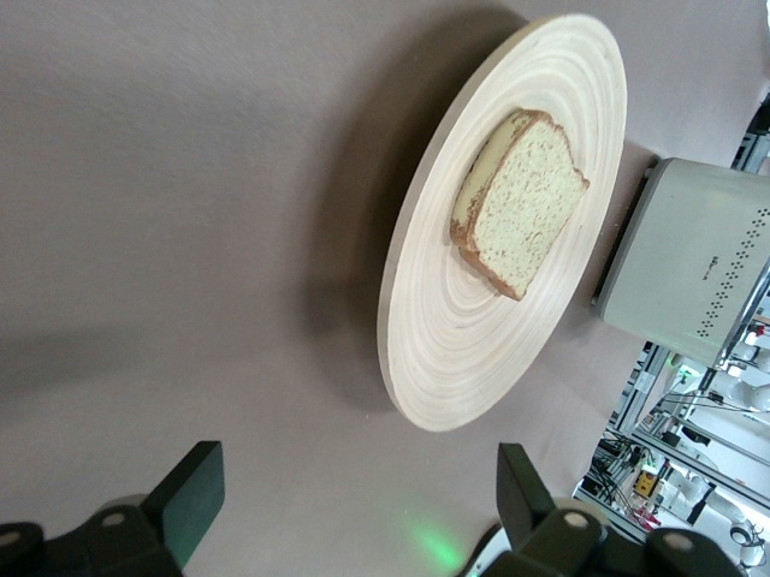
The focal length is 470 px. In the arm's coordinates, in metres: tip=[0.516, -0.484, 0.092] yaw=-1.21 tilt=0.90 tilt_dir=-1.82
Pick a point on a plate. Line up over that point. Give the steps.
Plate: at (483, 349)
Where the gripper would land: (215, 349)
Offset right in the image: about 0.209 m
Offset up in the image: about -0.110 m
Image right, in the arm's axes = (cos(yaw), sin(yaw)) = (cos(-1.21), sin(-1.21)) = (0.353, -0.936)
Image up, in the arm's axes = (-sin(yaw), cos(yaw)) = (0.936, 0.353)
Move = offset right * image right + offset up * image up = 0.209 * (0.353, -0.936) + (-0.110) * (0.936, 0.353) = (-0.029, -0.234) m
Target = tip + move = (0.516, -0.484) + (-0.029, -0.234) = (0.487, -0.718) m
Length of the move = sqrt((-0.029)^2 + (-0.234)^2) = 0.236 m
Lined up to begin with (within 0.02 m)? 0.236 >= 0.02, so no
